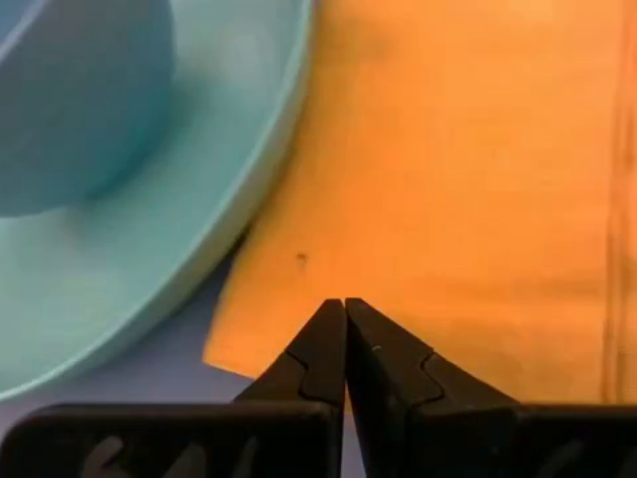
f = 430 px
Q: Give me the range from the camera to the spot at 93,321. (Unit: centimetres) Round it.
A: Looks like 17 centimetres.
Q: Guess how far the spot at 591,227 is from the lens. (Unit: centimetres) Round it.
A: Somewhere near 10 centimetres.
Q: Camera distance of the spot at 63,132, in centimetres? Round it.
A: Around 13 centimetres.
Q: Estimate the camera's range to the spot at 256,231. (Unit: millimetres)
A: I'd say 146 millimetres.
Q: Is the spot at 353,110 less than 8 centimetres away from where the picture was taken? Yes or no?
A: No.
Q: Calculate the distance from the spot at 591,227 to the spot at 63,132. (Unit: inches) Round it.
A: Close to 6 inches.
